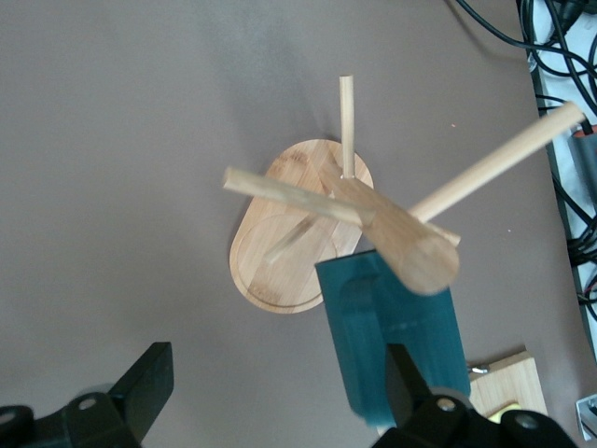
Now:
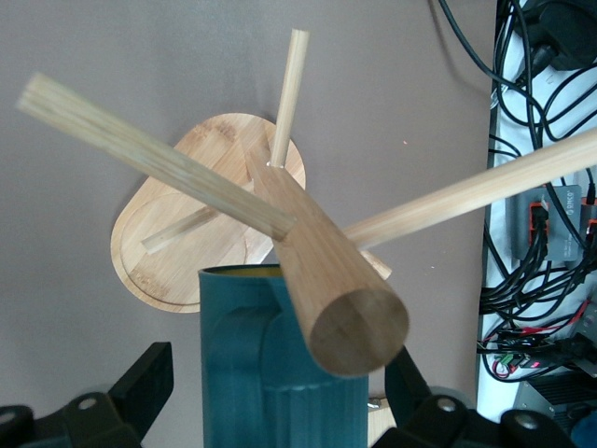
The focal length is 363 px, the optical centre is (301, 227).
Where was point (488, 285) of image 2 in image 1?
[573, 236]
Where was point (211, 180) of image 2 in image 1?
[319, 199]
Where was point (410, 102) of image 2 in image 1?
[450, 89]
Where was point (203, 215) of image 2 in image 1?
[303, 226]
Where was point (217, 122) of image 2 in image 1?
[291, 153]
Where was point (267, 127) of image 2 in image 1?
[331, 146]
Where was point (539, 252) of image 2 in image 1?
out of view
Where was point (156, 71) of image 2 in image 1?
[236, 126]
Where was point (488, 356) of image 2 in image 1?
[593, 306]
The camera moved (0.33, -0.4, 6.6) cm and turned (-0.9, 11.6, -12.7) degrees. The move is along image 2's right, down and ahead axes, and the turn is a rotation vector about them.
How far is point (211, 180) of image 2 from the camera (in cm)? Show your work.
Match in image 1: (319, 199)
Lens distortion: small
With the camera's turn undone = (319, 199) rotated by (0.9, -11.6, 12.7) degrees = (252, 190)
Parallax in x = 252 − 211 = 41 px
Pixels from centre = 252 − 301 = -49 px
Depth = (focal length × move right − pixels from centre × move ahead) ÷ parallax = (363 × 0.33 − (-49) × 6.6) ÷ 41 = (119.79 − (-323.4)) ÷ 41 = 443.19 ÷ 41 = 10.8 cm
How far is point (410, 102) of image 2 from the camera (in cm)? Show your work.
Match in image 1: (450, 89)
Lens distortion: small
With the camera's turn undone = (450, 89) rotated by (0.9, -11.6, 12.7) degrees = (396, 118)
Parallax in y = 118 − 102 = 16 px
Pixels from centre = 118 − 227 = -109 px
Depth = (focal length × move down − pixels from centre × move ahead) ÷ parallax = (363 × (-0.4) − (-109) × 6.6) ÷ 16 = (-145.2 − (-719.4)) ÷ 16 = 574.2 ÷ 16 = 35.9 cm
